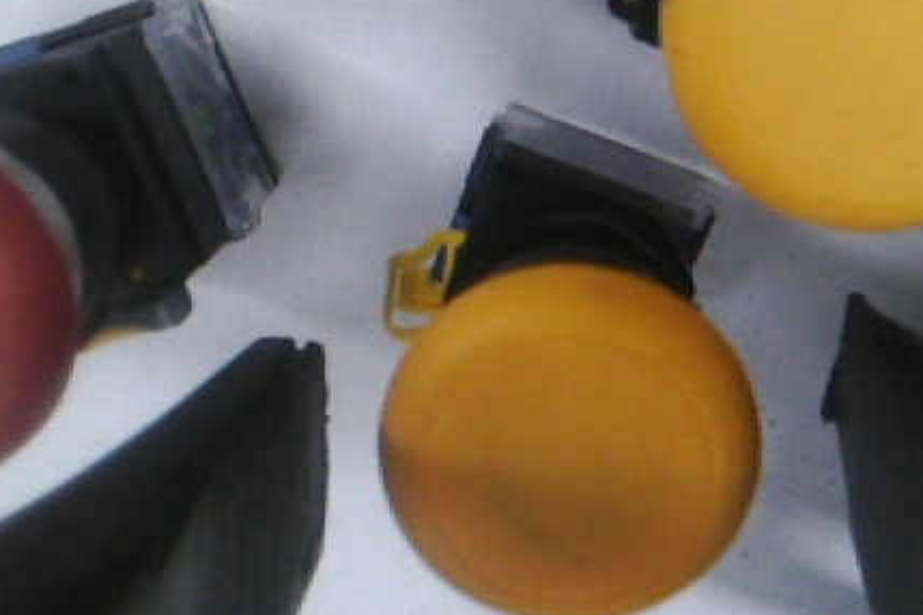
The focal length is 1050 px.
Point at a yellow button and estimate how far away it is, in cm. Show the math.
Pixel: (569, 428)
Edges: (381, 441), (758, 441)
Size in pixels = 758 - 381 = 377 px
Actual size ≈ 3.8 cm
Distance from the camera = focal length · actual size / size in pixels = 1050 · 3.8 / 377 = 10.6 cm
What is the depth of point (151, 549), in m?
0.07
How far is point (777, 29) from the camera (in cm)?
9.3
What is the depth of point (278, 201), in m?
0.18
